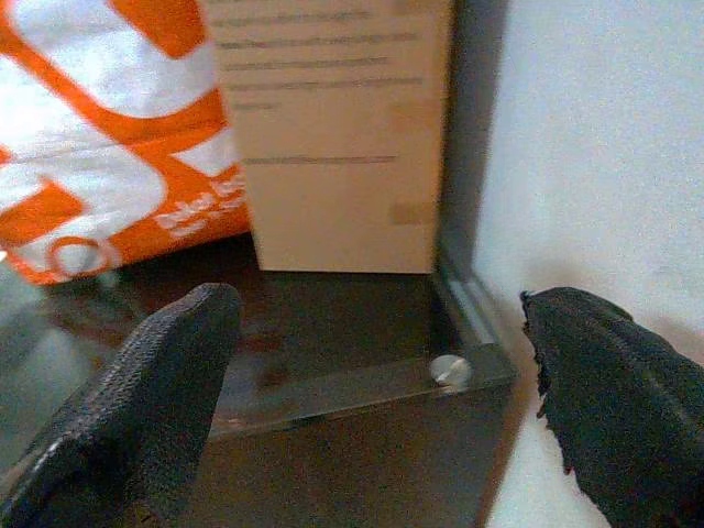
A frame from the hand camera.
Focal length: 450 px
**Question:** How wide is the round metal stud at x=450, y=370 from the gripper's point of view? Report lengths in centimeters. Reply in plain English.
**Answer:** The real-world width of the round metal stud at x=450, y=370 is close to 3.2 centimeters.

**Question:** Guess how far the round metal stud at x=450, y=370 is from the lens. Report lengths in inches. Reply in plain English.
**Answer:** The camera is separated from the round metal stud at x=450, y=370 by 13.9 inches.

